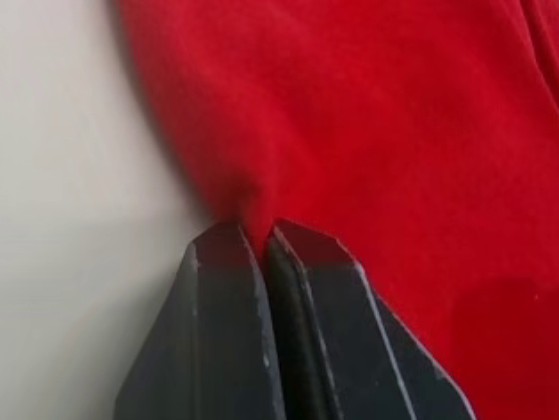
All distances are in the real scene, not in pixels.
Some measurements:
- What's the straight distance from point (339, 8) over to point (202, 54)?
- Looks like 1.6 in.
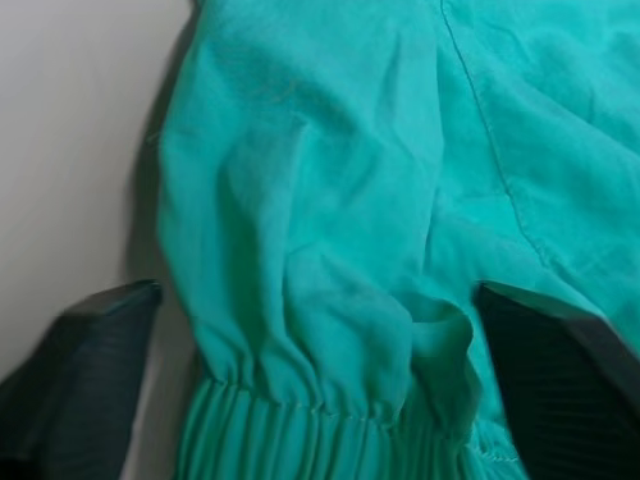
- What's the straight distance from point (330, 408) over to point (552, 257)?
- Looks like 3.0 in.
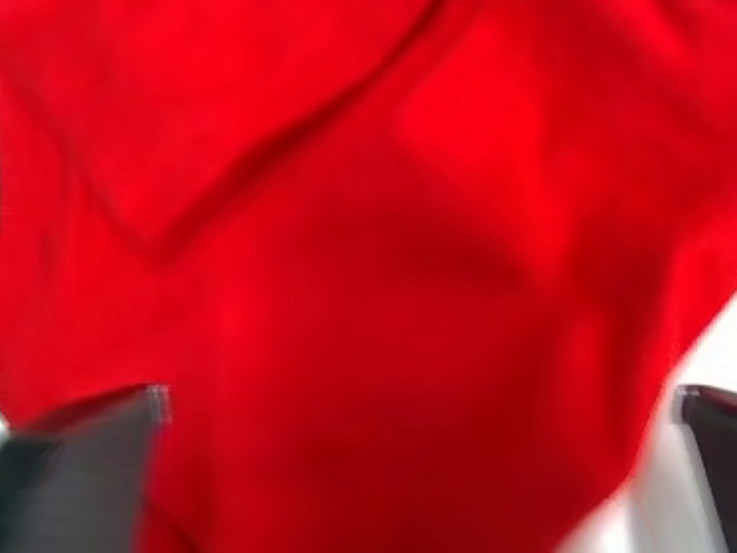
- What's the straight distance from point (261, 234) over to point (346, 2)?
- Looks like 1.9 in.
